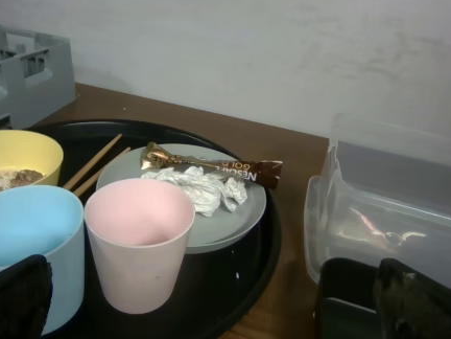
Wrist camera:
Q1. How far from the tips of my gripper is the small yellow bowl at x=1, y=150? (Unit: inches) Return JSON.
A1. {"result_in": 14.3}

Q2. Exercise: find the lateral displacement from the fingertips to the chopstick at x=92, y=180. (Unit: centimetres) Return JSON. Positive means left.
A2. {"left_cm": 13.9}

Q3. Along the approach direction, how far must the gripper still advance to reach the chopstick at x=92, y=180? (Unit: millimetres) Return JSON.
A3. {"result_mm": 270}

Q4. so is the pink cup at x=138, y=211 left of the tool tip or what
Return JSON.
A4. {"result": true}

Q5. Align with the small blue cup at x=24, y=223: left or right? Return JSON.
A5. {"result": "left"}

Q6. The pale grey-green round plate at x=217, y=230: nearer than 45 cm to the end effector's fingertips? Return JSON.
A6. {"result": true}

